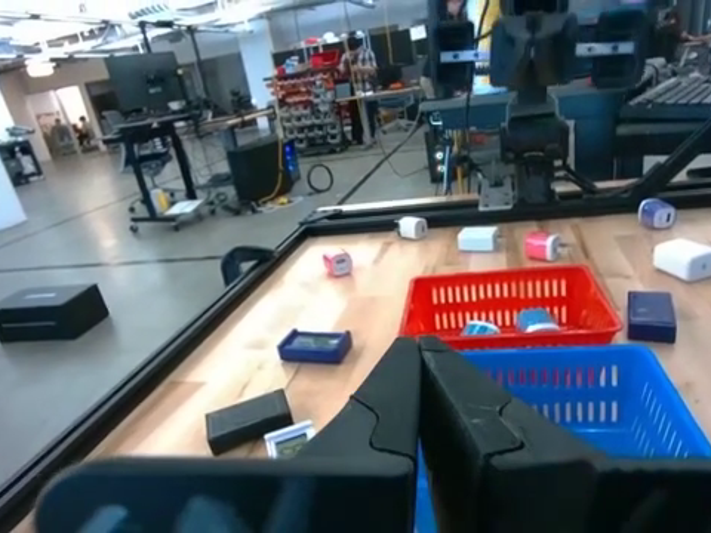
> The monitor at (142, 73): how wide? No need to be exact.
47 centimeters
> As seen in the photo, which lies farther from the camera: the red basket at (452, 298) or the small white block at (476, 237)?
the small white block
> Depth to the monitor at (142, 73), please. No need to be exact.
349 centimeters
